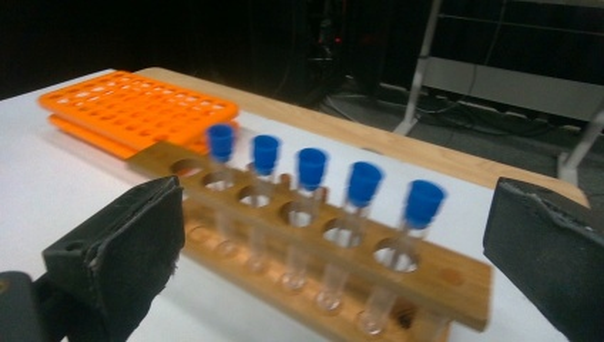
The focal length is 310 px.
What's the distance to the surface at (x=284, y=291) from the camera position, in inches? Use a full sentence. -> The surface at (x=284, y=291) sits 8.6 in from the camera.
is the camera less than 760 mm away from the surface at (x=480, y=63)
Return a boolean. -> False
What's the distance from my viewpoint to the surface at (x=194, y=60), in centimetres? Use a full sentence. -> Relative to the camera, the surface at (x=194, y=60) sits at a depth of 161.9 cm.
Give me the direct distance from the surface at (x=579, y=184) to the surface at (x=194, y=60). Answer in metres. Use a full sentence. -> A string stretched from the surface at (x=579, y=184) to the surface at (x=194, y=60) would measure 1.919 m.
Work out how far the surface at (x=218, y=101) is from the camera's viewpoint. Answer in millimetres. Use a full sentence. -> The distance from the camera to the surface at (x=218, y=101) is 394 mm.
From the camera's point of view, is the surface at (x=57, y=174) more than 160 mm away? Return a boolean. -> True
